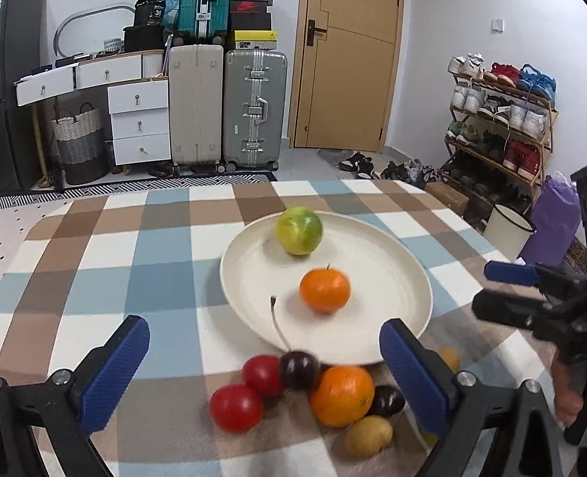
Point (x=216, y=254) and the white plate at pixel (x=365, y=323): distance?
8.3 in
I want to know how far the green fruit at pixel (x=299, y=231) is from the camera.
13.4 in
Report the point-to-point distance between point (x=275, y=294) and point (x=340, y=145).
104.2 in
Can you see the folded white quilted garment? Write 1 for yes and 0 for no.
0
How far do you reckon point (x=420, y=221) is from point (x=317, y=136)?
89.3 in
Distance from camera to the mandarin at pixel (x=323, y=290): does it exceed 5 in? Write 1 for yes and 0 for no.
1
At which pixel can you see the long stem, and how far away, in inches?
(x=276, y=326), 10.8 in
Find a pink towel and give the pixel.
no pink towel in this image
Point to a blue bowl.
not in this picture
